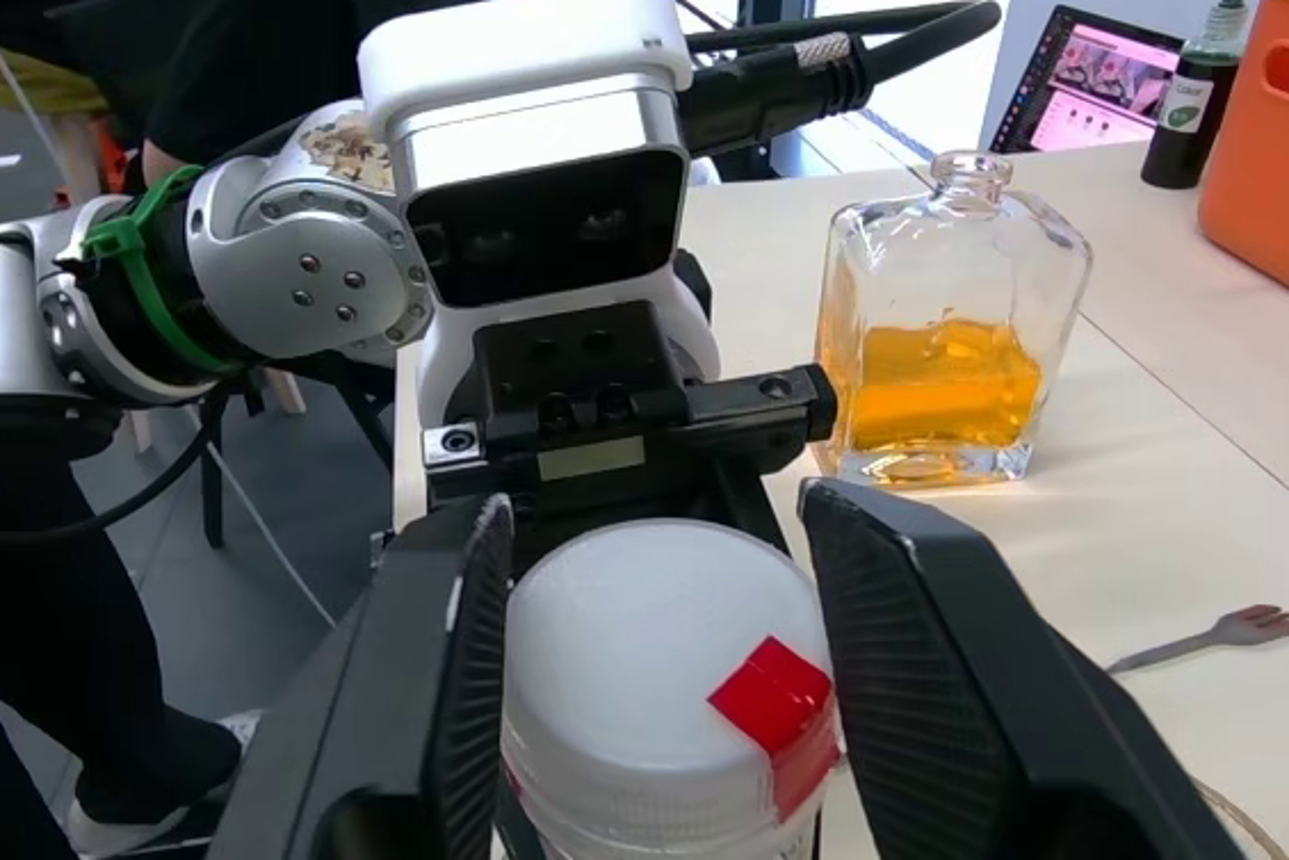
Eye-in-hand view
Find the white cap near 642,642 in the image. Is the square bottle to the right or left of it?
Right.
Would a robot that picked up the white cap near 642,642 and carried it to the square bottle need to move it farther from the camera or closer to the camera?
Farther.
Does the square bottle come in wider than 2.6 in? Return a boolean.
True
To get to the white cap near 642,642, what vertical direction in the photo does the square bottle need to move in?
Down.
